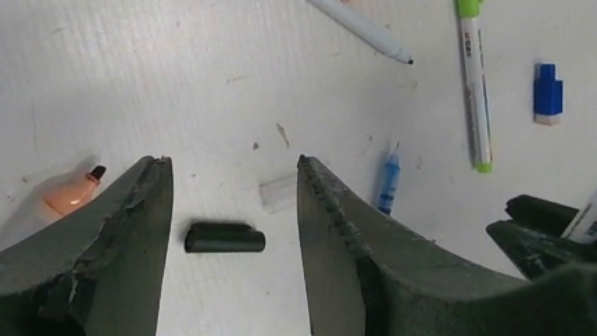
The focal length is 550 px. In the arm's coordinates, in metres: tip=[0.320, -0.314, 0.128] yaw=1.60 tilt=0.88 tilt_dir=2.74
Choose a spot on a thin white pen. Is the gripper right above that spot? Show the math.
Thin white pen: at (372, 34)
Spot straight below the gripper: (126, 119)
Gap right in the image ≈ 0.131 m
Gap up in the image ≈ 0.039 m
Image right, in the arm's axes = (cos(yaw), sin(yaw)) = (cos(1.60), sin(1.60)) = (-0.029, 1.000)
Image up, in the arm's axes = (-sin(yaw), cos(yaw)) = (-1.000, -0.029)
Move = gap right · image right + gap up · image up = 0.131 · (-0.029, 1.000) + 0.039 · (-1.000, -0.029) = (-0.043, 0.130) m
Target = tip + move = (0.320, -0.314) + (-0.043, 0.130) = (0.277, -0.184) m
Length of the move = √((-0.043)² + 0.130²) = 0.137 m
Lined up (within 0.02 m)? 0.137 ≥ 0.02, so no
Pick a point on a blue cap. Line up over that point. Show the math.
Blue cap: at (547, 89)
Spot straight below the gripper: (126, 119)
Gap right in the image ≈ 0.274 m
Gap up in the image ≈ 0.006 m
Image right, in the arm's axes = (cos(yaw), sin(yaw)) = (cos(1.60), sin(1.60)) = (-0.029, 1.000)
Image up, in the arm's axes = (-sin(yaw), cos(yaw)) = (-1.000, -0.029)
Move = gap right · image right + gap up · image up = 0.274 · (-0.029, 1.000) + 0.006 · (-1.000, -0.029) = (-0.014, 0.274) m
Target = tip + move = (0.320, -0.314) + (-0.014, 0.274) = (0.306, -0.040) m
Length of the move = √((-0.014)² + 0.274²) = 0.274 m
Already lined up (within 0.02 m)? 0.274 ≥ 0.02, so no
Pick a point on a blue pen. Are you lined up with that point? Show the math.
Blue pen: at (390, 170)
Spot straight below the gripper: (126, 119)
Gap right in the image ≈ 0.151 m
Gap up in the image ≈ -0.037 m
Image right, in the arm's axes = (cos(yaw), sin(yaw)) = (cos(1.60), sin(1.60)) = (-0.029, 1.000)
Image up, in the arm's axes = (-sin(yaw), cos(yaw)) = (-1.000, -0.029)
Move = gap right · image right + gap up · image up = 0.151 · (-0.029, 1.000) + (-0.037) · (-1.000, -0.029) = (0.033, 0.152) m
Target = tip + move = (0.320, -0.314) + (0.033, 0.152) = (0.353, -0.162) m
Length of the move = √(0.033² + 0.152²) = 0.156 m
Lined up (within 0.02 m)? 0.156 ≥ 0.02, so no
